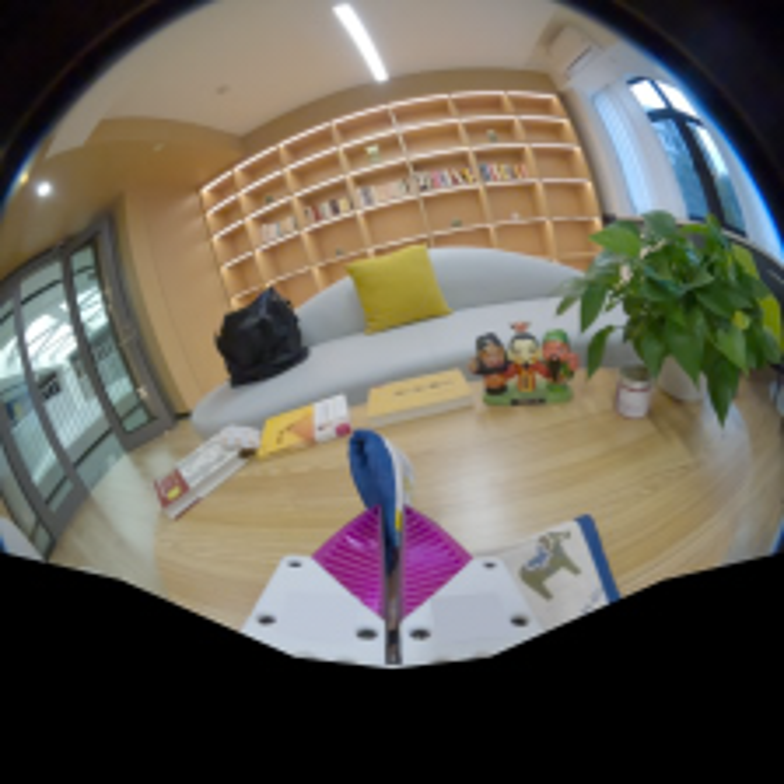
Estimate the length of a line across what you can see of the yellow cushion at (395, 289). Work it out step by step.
True span ~ 36.6 cm
Opposite edges: (363, 298), (437, 278)
Apparent span = sqrt((437 - 363)**2 + (298 - 278)**2) = 77 px
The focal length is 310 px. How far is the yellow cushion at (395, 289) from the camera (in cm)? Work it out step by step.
Depth = focal length * true span / apparent span = 310 * 36.6 / 77 = 147.4 cm
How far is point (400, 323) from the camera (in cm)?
139.8
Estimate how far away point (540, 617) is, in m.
0.198
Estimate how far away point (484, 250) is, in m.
1.461
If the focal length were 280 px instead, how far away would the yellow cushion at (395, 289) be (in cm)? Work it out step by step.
Depth = focal length * true span / apparent span = 280 * 36.6 / 77 = 133.1 cm
